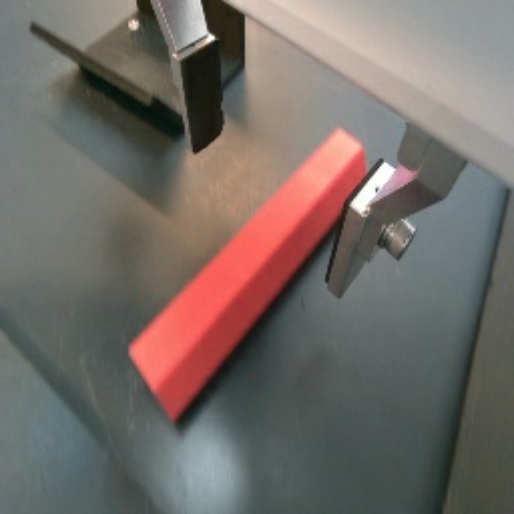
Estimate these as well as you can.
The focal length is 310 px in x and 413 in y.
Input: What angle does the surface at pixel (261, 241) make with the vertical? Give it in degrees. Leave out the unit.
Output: 89
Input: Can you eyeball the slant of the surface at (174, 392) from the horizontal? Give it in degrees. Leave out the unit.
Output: 60
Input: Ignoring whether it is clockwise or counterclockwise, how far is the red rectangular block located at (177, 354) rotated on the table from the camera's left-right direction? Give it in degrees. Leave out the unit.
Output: 46
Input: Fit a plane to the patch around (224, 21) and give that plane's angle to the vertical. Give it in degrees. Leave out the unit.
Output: 2
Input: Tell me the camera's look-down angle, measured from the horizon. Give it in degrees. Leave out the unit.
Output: 55
